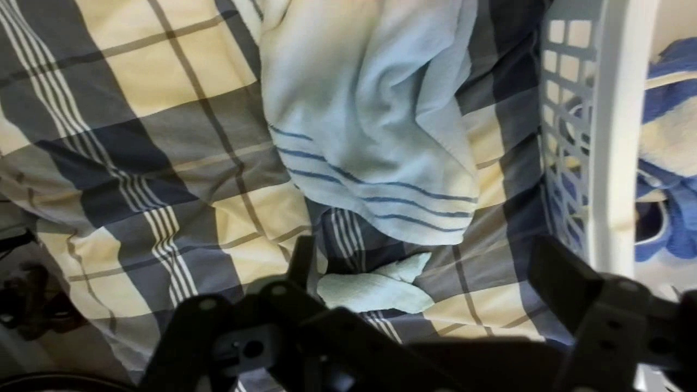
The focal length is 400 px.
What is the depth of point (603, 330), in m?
0.09
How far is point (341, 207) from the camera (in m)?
0.53
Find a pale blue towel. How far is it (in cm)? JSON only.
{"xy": [366, 64], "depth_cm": 43.3}
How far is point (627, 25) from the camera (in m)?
0.27
